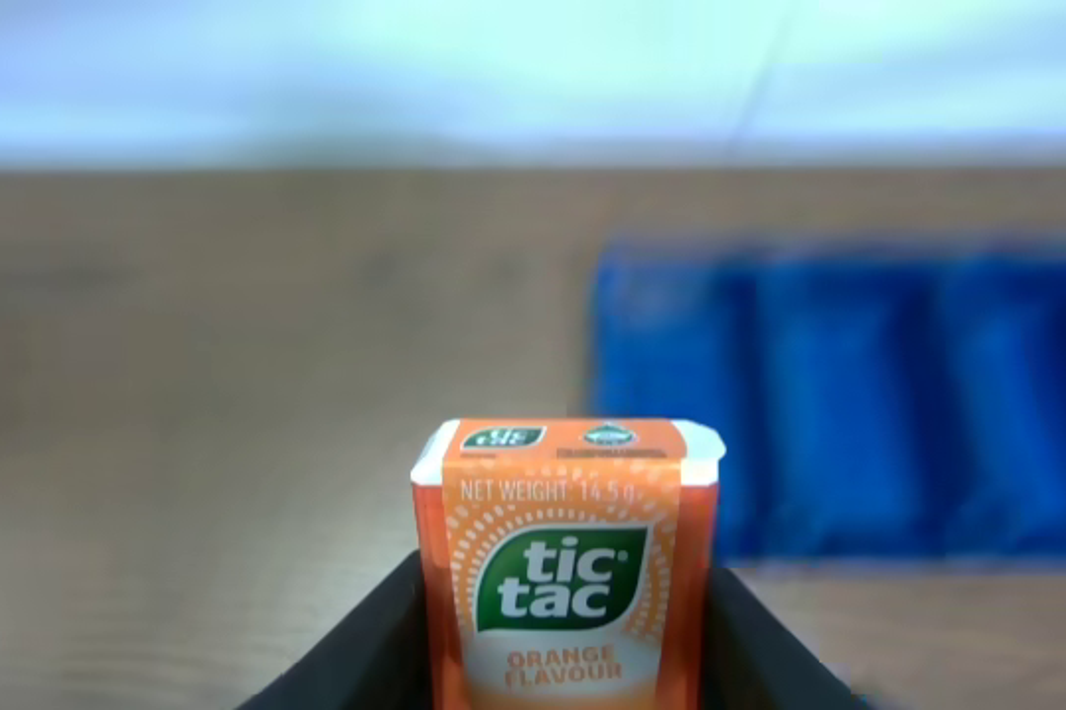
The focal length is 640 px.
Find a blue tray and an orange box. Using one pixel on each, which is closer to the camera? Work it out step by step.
Blue tray: pixel (924, 391), depth ≈ 39.4 cm
Orange box: pixel (563, 503), depth ≈ 7.5 cm
Depths: 7.5 < 39.4
Closer: orange box
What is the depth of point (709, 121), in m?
0.41
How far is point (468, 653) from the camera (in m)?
0.08
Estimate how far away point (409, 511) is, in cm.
37.6
